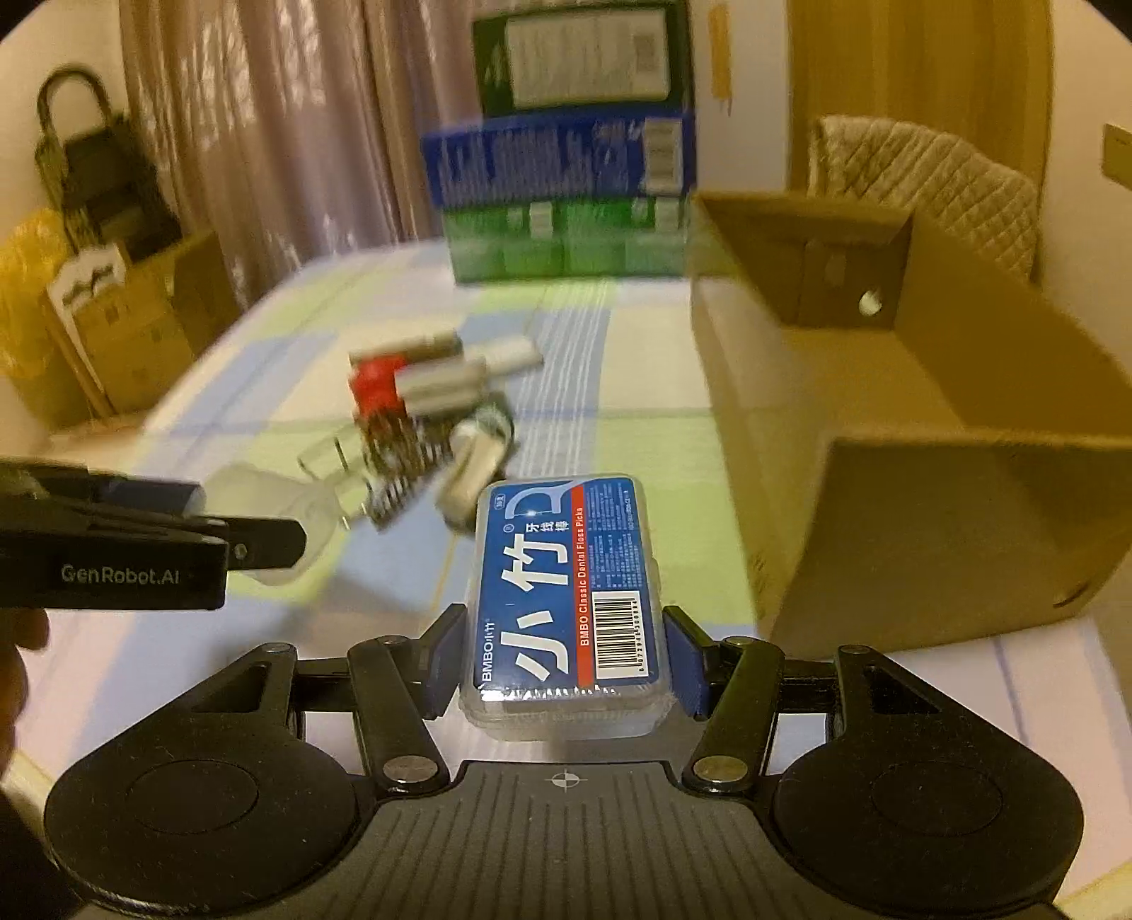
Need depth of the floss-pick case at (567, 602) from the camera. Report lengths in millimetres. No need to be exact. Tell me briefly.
Maybe 129 millimetres.
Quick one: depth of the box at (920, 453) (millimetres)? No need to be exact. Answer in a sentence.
It's roughly 133 millimetres from the lens.
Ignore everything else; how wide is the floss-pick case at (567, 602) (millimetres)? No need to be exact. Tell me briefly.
Just about 47 millimetres.
